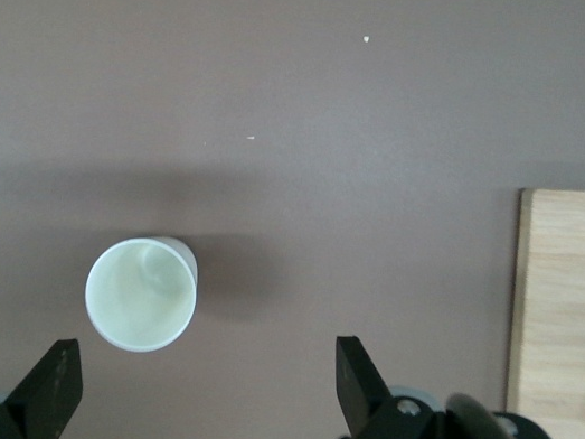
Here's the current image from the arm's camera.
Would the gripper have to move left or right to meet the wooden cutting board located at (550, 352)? Right, judging by the image.
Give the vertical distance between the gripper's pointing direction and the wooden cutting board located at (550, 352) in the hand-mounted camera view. Nudge it 95 millimetres down.
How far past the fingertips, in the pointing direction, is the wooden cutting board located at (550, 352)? The wooden cutting board located at (550, 352): 172 millimetres.
